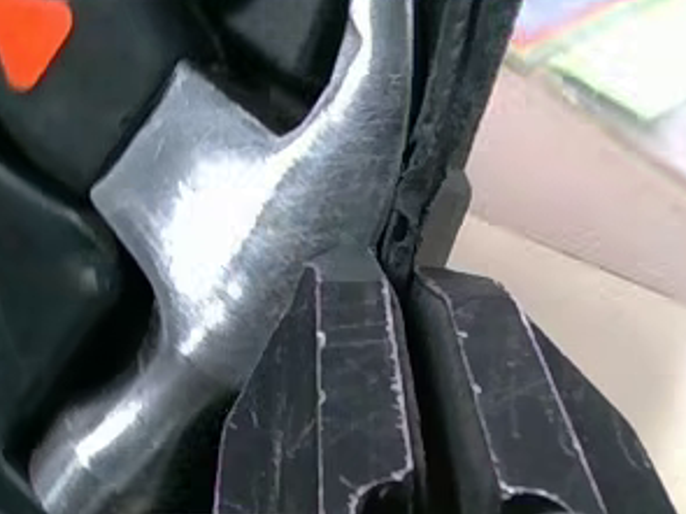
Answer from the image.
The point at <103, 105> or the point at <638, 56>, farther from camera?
That's the point at <638, 56>.
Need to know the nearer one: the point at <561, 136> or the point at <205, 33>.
The point at <205, 33>, by the look of it.
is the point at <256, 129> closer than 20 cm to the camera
yep
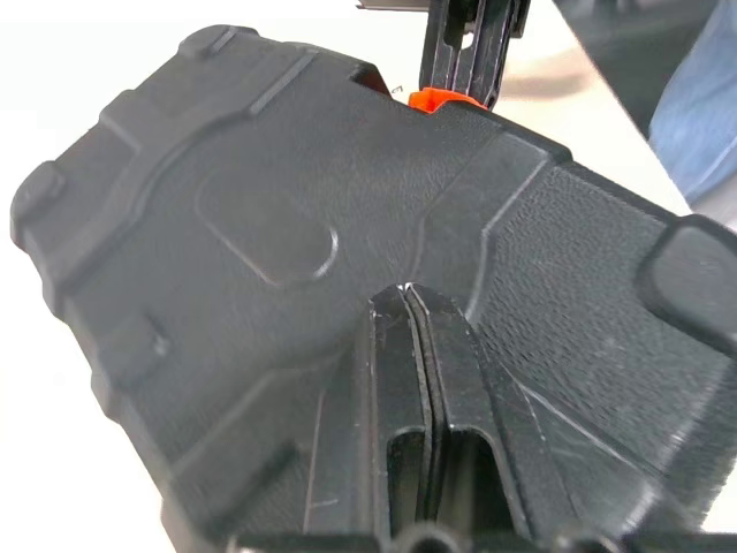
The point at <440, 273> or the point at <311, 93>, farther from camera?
That's the point at <311, 93>.
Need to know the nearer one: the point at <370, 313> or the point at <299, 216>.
The point at <370, 313>, by the look of it.
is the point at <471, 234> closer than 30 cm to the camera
yep
